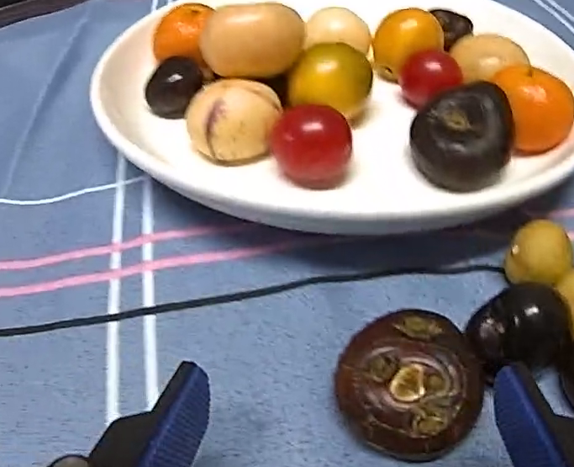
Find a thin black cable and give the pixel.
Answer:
(14,330)

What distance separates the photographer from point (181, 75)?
24.1 centimetres

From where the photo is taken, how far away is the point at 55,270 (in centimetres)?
19.1

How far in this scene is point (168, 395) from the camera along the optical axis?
0.335ft

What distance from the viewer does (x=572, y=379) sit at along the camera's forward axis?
135 mm

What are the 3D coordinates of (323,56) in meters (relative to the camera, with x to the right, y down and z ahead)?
(0.015, -0.079, 0.221)

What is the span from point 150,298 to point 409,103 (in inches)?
6.41

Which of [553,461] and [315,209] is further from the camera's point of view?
[315,209]

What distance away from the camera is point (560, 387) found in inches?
5.71

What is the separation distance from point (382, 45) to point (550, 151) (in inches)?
4.18

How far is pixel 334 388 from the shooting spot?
0.506 feet

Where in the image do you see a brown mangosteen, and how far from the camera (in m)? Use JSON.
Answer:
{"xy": [411, 384], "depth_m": 0.132}

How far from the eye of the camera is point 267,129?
0.698ft

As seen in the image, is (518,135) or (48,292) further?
(518,135)

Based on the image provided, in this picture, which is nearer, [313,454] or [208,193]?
[313,454]

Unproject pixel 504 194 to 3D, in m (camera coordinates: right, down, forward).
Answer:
(0.072, -0.013, 0.161)

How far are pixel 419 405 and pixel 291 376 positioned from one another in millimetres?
45

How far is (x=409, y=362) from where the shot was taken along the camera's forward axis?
13.6cm

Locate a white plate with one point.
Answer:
(149, 147)
